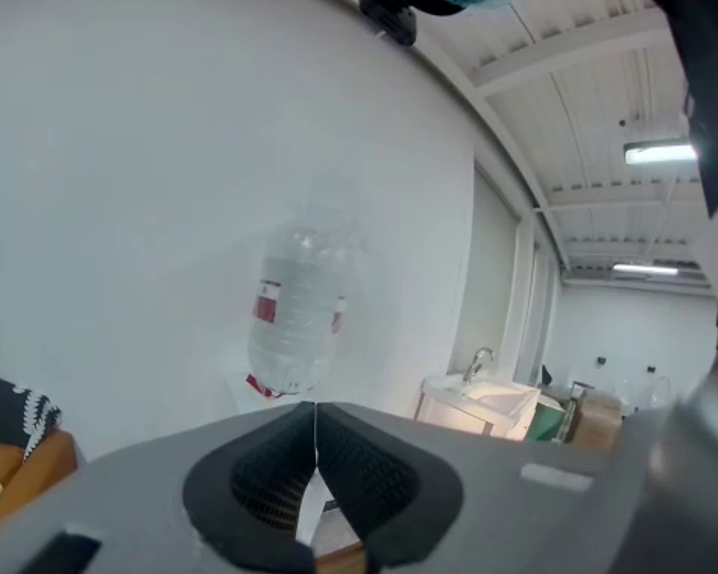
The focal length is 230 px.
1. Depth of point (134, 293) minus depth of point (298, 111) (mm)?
Depth difference is -271 mm.
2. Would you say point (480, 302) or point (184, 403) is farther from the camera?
Point (480, 302).
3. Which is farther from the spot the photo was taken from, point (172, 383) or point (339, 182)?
I think point (339, 182).
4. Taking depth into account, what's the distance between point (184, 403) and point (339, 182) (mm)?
Best guess: 964 mm.
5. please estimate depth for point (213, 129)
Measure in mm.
The camera is 557 mm from point (213, 129).
